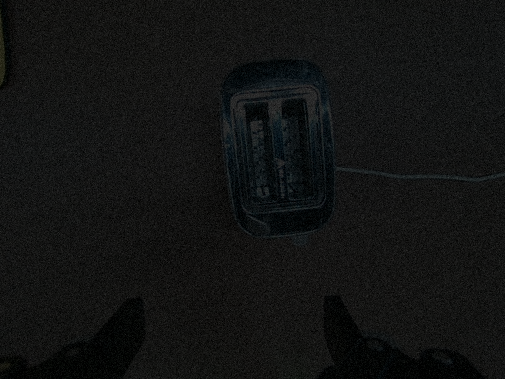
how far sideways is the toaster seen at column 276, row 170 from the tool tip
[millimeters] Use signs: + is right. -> 45
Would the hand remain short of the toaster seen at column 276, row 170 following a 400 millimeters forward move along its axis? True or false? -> false
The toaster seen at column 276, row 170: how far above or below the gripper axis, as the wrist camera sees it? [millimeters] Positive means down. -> -57
